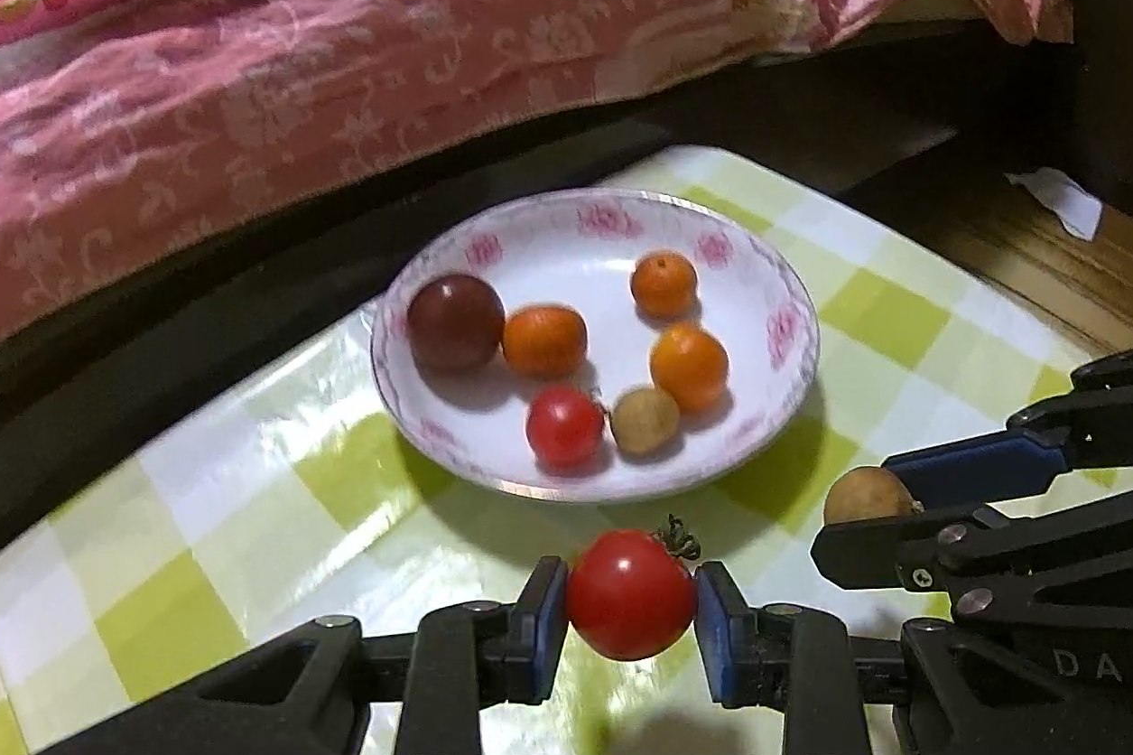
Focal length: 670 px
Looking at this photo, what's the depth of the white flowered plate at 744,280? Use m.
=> From where the picture was taken, the white flowered plate at 744,280 is about 0.308 metres away.
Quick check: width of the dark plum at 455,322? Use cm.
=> To fit around the dark plum at 455,322, the fingers should spread 4.1 centimetres.
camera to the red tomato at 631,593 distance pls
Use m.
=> From where the picture was taken, the red tomato at 631,593 is about 0.137 metres away.
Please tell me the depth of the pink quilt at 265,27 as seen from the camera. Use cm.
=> The pink quilt at 265,27 has a depth from the camera of 23.6 centimetres.
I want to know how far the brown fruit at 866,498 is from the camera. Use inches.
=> From the viewpoint of this photo, the brown fruit at 866,498 is 6.8 inches away.
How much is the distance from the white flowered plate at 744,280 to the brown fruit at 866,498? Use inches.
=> The Euclidean distance from the white flowered plate at 744,280 to the brown fruit at 866,498 measures 6.3 inches.
